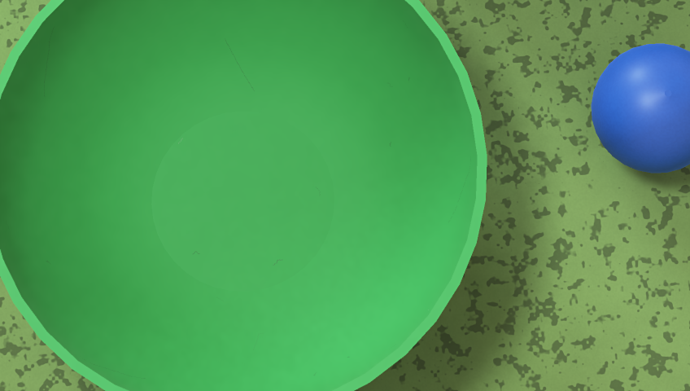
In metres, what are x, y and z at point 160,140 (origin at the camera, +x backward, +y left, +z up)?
(-0.618, 0.062, 0.019)

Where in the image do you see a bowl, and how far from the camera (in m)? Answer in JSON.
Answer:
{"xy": [236, 188], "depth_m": 0.616}

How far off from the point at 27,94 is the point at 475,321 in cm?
16.6

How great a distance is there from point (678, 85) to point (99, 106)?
0.190 meters

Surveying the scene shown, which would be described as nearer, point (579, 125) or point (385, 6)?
point (385, 6)

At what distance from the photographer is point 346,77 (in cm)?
61.2

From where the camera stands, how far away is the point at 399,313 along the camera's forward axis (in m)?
0.580

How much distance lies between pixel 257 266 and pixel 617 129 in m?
0.127

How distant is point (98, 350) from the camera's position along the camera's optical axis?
573 millimetres

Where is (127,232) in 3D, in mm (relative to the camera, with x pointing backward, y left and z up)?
(-611, 73, -12)

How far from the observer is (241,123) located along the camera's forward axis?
62.0 centimetres

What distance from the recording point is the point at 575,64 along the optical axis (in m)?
0.628

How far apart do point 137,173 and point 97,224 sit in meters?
0.023

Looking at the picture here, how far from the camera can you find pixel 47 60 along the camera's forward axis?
0.582m

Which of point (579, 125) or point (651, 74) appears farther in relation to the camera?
point (579, 125)

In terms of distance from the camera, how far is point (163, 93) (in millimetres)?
618

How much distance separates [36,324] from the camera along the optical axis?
1.801ft
